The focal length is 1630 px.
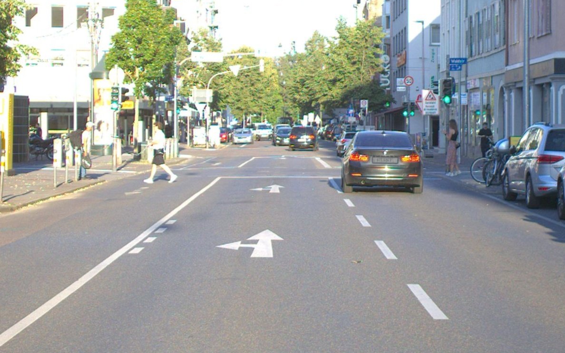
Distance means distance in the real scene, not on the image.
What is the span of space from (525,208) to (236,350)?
20300 millimetres

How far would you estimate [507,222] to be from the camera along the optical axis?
26.2 meters

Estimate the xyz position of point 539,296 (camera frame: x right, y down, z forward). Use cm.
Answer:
(235, 109, 1487)

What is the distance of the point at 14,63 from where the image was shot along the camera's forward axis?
4942cm

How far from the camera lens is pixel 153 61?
7284cm

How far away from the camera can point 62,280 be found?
16.5m

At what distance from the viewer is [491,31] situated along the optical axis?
260 ft

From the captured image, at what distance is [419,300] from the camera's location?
47.1ft

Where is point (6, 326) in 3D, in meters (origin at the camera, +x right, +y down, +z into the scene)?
(-2.12, 1.14, 12.59)

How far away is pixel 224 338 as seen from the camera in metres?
11.5

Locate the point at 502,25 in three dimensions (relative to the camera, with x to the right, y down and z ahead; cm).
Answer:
(1004, -682, 7407)

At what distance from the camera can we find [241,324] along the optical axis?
41.3ft

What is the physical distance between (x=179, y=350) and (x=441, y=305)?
358cm

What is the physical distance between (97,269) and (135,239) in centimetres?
514

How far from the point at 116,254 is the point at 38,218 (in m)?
9.01

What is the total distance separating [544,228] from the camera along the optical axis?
24953 mm
